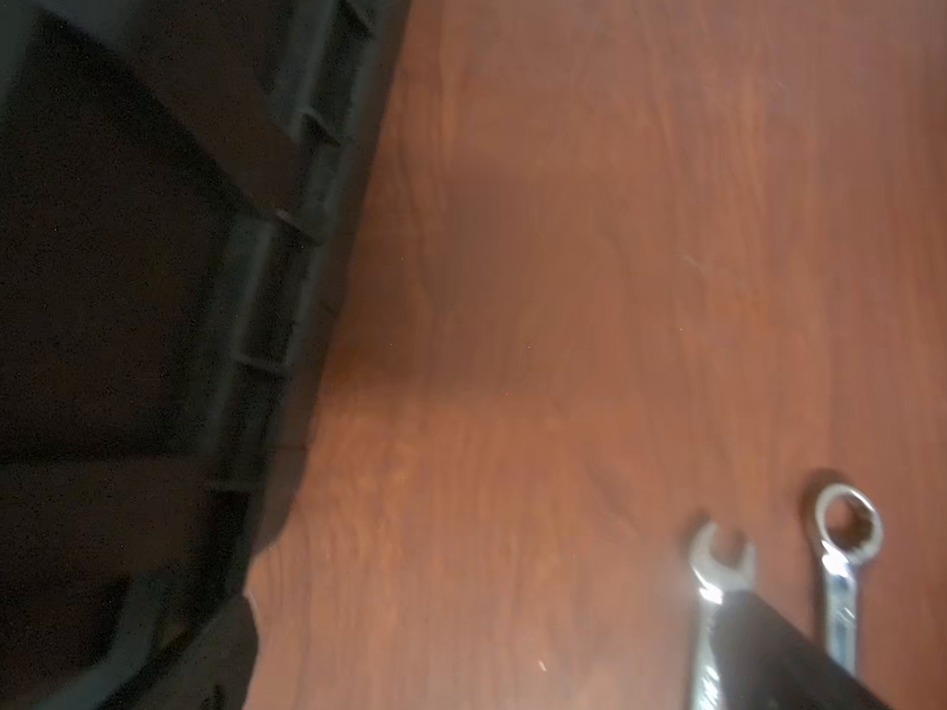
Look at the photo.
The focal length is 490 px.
[request] tool tip to the small wrench located at (722, 579), distance please
Reply in plain English.
[reply] Distance from the fingertips to the small wrench located at (722, 579): 162 mm.
